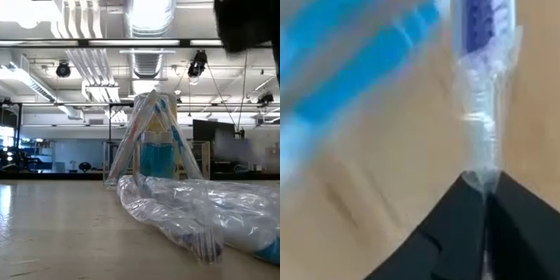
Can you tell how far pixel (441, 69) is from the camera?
6 inches.
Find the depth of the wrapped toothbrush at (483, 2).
4 inches.
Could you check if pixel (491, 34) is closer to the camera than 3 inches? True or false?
False.
